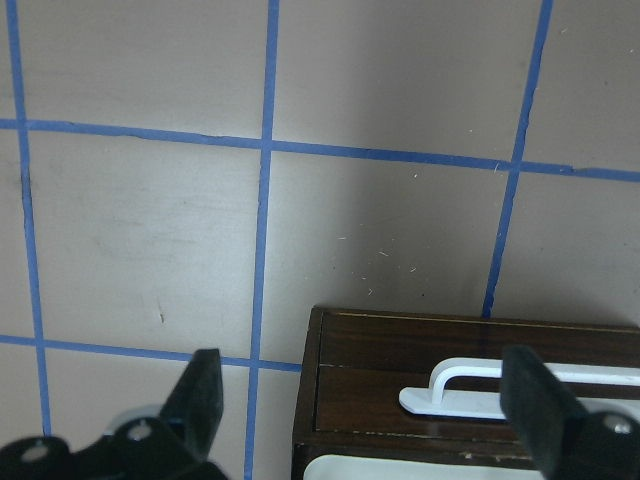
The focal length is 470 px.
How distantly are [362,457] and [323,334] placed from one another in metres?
0.158

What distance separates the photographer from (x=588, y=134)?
17.25 inches

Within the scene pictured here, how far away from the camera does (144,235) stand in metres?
0.477

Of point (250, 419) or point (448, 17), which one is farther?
point (250, 419)

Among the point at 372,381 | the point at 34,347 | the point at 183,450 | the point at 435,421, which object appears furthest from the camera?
the point at 34,347

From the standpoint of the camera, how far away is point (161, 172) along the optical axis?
1.507 feet

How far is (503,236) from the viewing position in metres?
0.466

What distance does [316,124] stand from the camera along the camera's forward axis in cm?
44.3

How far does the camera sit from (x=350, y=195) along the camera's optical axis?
0.460 m

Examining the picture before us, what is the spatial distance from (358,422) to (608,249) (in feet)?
1.053

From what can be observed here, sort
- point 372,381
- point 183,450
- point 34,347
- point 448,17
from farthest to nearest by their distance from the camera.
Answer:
point 34,347
point 448,17
point 372,381
point 183,450

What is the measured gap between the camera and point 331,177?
0.456 m

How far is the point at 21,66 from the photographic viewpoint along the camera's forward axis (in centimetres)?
43.7

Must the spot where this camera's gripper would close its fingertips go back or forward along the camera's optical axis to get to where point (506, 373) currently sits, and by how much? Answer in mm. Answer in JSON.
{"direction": "back", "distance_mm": 20}

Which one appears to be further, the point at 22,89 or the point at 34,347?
the point at 34,347

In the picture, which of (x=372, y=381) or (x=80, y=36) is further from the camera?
(x=80, y=36)

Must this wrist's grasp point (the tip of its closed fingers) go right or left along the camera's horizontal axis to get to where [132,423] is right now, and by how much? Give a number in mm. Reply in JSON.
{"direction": "left", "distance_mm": 53}

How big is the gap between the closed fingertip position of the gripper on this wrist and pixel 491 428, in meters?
0.207

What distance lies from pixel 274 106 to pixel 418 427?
0.992ft

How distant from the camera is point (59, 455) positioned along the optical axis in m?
0.093

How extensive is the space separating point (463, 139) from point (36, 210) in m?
0.431

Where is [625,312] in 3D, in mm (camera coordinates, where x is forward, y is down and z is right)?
(484, 77, 309)

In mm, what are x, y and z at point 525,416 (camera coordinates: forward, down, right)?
(125, 48, 53)

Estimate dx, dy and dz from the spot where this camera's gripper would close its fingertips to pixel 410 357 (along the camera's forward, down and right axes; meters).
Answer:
(0.245, 0.064, 0.060)

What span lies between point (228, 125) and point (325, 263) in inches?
6.52

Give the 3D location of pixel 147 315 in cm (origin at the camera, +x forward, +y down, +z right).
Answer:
(50.0, 8.2, -19.3)

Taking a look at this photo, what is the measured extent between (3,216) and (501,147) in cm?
50.2
